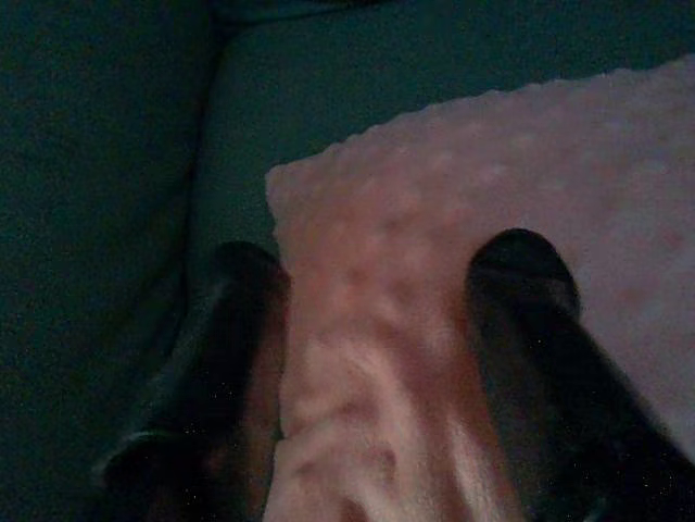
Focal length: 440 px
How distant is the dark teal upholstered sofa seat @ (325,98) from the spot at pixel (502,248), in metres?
Estimated: 0.233 m.
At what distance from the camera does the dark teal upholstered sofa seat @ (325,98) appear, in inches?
Approximately 11.8 in.
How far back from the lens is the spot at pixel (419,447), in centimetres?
The camera is 9.1 cm from the spot at pixel (419,447).
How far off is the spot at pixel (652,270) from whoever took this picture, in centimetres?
About 10.2 cm from the camera.
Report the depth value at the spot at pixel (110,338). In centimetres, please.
Looks like 20.4 cm.
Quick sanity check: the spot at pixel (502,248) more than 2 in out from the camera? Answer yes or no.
Yes.
